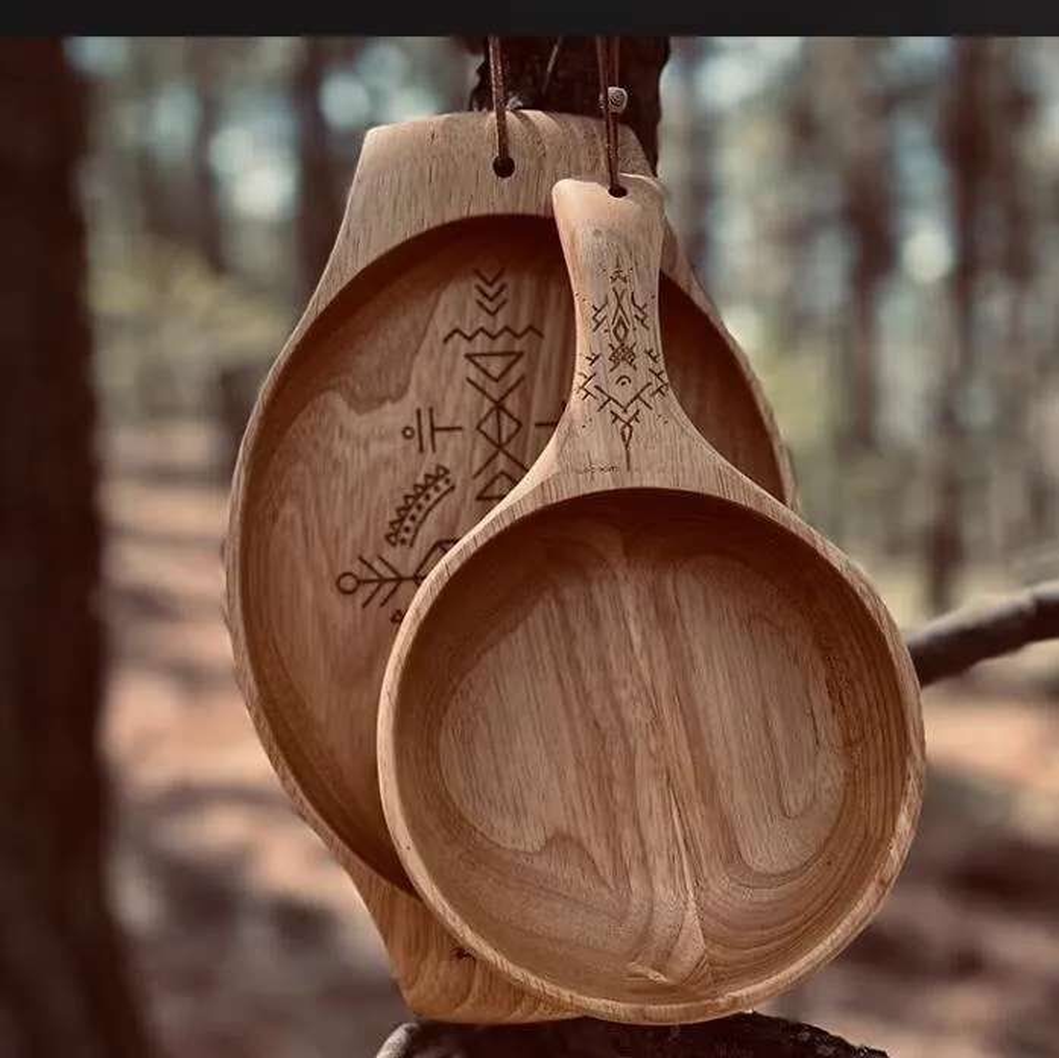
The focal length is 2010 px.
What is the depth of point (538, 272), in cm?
64.2
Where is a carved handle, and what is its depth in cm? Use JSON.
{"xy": [616, 315], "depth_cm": 59.0}
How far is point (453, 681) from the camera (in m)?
0.611
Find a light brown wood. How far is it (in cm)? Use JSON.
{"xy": [423, 468], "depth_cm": 63.9}
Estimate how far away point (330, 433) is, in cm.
63.3
